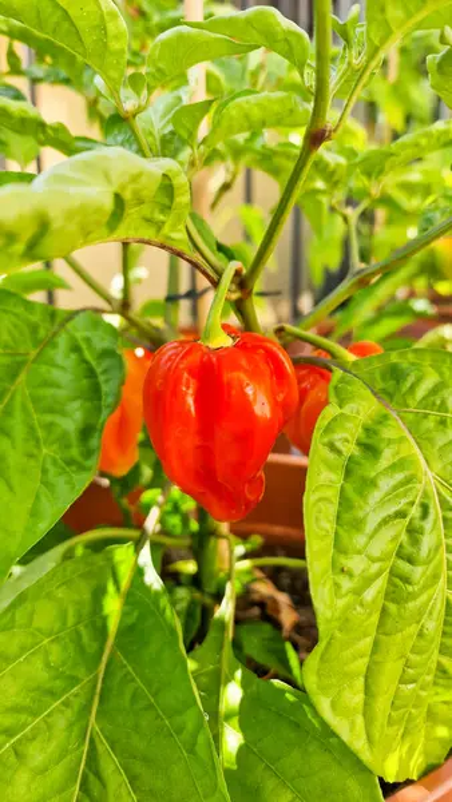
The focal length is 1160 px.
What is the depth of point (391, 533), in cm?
29.1
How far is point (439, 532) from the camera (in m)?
0.29
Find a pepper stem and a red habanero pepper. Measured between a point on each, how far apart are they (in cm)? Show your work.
Pepper stem: at (217, 310), depth ≈ 31.1 cm
Red habanero pepper: at (219, 417), depth ≈ 31.4 cm
Gap in the image plane ≈ 2.9 cm
Depth gap = 31.4 − 31.1 = 0.3 cm
Total distance = √(gap in the image plane² + depth gap²) = √(2.9² + 0.3²) = 2.9 cm
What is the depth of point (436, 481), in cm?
29.9
